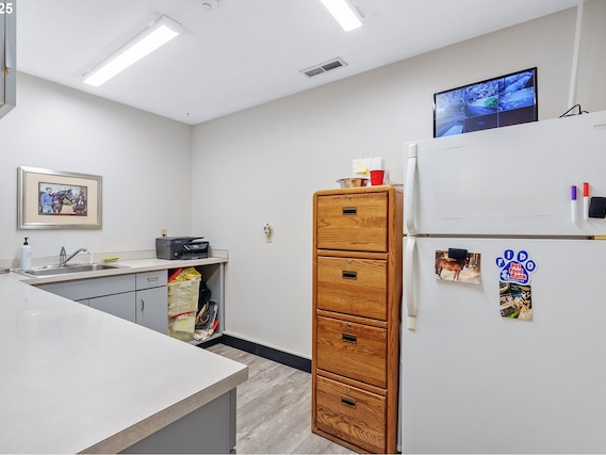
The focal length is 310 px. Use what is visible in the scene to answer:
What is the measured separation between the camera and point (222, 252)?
3.57 metres

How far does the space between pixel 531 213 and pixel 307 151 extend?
6.26 feet

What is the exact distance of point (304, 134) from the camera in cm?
291

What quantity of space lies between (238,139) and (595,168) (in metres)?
3.00

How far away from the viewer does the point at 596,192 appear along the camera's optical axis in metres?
1.25

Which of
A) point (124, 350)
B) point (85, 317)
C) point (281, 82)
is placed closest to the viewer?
point (124, 350)

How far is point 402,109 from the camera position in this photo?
235 cm

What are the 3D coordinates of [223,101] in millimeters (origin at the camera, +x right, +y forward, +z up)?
(-821, 3178, 1294)

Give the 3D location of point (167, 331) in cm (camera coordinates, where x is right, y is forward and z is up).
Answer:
(-131, 300, -101)

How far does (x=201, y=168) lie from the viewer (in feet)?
12.5

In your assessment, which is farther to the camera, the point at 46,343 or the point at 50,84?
the point at 50,84

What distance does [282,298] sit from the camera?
3032 mm

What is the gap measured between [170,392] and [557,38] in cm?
261

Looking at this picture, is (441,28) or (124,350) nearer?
(124,350)

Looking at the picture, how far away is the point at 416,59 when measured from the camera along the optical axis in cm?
230

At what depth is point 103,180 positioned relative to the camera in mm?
3132

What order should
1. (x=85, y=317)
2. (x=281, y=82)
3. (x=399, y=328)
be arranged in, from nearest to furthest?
(x=85, y=317), (x=399, y=328), (x=281, y=82)

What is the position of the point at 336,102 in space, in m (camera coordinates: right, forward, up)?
(0.29, 2.71, 1.10)

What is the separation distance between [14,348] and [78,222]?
2466 mm

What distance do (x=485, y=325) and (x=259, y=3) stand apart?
2.10 m

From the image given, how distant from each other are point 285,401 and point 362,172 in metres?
1.85

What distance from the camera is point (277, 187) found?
3.08m

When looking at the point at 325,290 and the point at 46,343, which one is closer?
the point at 46,343
